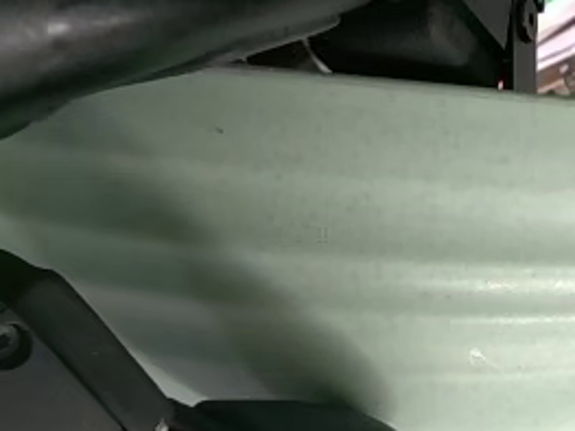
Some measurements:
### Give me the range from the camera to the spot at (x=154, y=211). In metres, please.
0.11 m

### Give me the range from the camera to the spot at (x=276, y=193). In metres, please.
0.10 m

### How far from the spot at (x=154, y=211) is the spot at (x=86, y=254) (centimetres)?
1 cm

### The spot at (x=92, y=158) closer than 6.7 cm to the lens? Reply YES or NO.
NO

